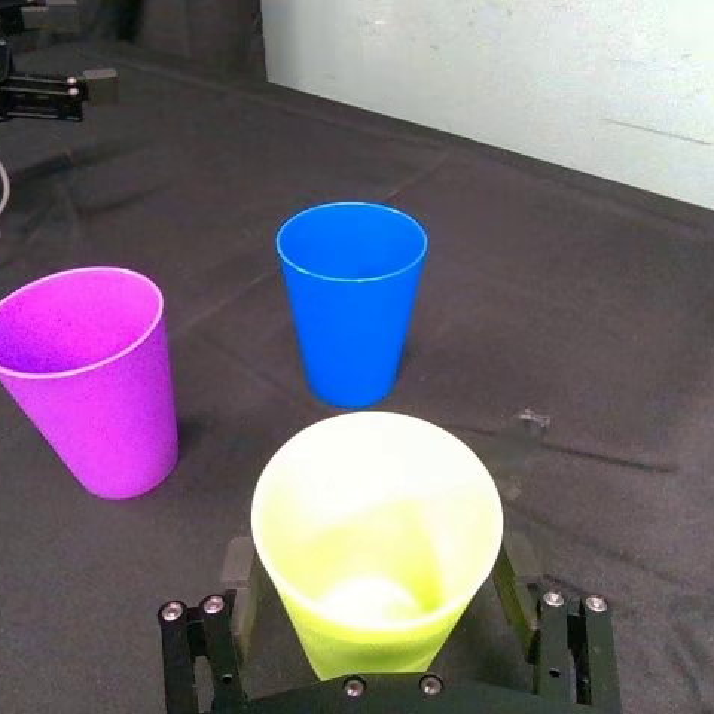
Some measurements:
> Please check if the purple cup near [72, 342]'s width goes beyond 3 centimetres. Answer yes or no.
yes
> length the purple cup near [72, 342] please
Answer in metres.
about 0.090 metres
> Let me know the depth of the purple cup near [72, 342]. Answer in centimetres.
about 24.3 centimetres
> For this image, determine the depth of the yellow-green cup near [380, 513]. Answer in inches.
about 7.1 inches
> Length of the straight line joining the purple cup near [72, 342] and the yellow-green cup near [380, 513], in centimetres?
about 15.0 centimetres
